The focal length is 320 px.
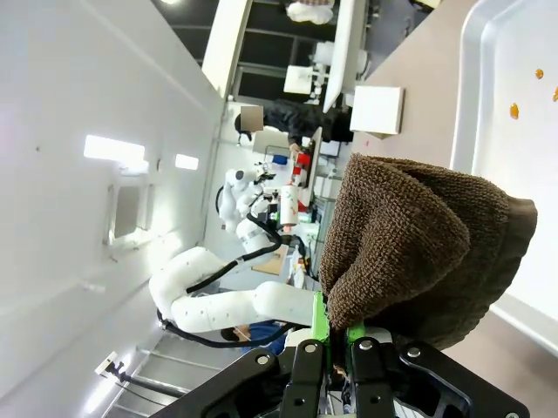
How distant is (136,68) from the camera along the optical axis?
2566mm

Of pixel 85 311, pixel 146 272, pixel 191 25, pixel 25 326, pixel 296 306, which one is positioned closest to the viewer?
pixel 296 306

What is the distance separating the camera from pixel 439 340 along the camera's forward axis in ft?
0.403

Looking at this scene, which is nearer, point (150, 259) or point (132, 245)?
point (132, 245)

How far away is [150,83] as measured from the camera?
9.584ft

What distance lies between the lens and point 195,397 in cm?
8.1

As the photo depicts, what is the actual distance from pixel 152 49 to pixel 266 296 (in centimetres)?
294.3

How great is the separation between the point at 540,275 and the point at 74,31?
244.3 cm

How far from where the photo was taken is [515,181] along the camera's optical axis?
0.819ft

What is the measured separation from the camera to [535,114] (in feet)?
0.717

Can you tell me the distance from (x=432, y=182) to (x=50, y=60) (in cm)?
218.2

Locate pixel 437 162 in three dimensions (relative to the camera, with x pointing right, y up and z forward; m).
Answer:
(0.248, 0.086, 0.436)

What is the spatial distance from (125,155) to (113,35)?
44.62 inches

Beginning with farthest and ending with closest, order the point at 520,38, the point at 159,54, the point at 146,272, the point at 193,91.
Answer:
the point at 193,91 → the point at 146,272 → the point at 159,54 → the point at 520,38

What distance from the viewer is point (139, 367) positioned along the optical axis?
11.149 feet

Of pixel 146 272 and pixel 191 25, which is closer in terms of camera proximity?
pixel 146 272

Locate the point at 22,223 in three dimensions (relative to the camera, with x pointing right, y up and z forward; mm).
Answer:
(-1533, -28, 1510)

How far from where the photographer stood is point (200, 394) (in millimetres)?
82

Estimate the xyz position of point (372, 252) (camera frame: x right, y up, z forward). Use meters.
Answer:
(0.032, -0.011, 0.099)

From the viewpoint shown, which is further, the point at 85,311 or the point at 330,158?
the point at 330,158

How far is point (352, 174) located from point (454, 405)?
0.081 meters

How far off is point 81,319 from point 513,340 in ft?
9.442

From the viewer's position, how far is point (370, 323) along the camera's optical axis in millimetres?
117
